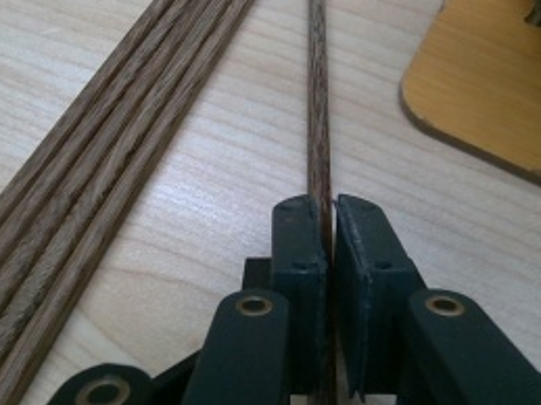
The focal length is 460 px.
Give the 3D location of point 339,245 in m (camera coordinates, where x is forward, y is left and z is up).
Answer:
(0.088, -0.013, -0.008)

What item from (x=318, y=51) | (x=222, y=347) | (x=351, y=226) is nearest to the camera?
(x=222, y=347)

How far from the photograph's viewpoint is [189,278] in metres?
0.115

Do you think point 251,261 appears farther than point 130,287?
No

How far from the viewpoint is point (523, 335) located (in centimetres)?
10.6

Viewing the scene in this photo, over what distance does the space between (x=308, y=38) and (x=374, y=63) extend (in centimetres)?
2.2

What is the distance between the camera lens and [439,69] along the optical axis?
129 millimetres

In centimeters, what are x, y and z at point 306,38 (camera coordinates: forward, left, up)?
(13.9, -1.1, 5.0)

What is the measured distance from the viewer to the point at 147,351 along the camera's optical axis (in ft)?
0.359

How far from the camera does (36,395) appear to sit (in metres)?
0.108

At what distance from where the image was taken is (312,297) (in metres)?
0.074

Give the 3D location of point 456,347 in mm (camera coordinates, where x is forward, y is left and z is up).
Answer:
(58, -24, -19)

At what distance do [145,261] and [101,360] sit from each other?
0.025 meters

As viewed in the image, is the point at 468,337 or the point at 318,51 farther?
the point at 318,51

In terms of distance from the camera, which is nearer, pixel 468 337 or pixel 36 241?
pixel 468 337

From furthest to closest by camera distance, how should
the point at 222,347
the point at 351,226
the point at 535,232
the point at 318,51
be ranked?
the point at 318,51
the point at 535,232
the point at 351,226
the point at 222,347

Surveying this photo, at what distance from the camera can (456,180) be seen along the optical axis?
12.1 cm

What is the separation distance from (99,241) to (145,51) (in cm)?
5.8

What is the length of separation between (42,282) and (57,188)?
25mm

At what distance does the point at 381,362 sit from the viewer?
7.5cm

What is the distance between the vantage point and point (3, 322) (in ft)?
0.357

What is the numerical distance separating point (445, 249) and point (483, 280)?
0.038 feet

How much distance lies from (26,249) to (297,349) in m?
0.078
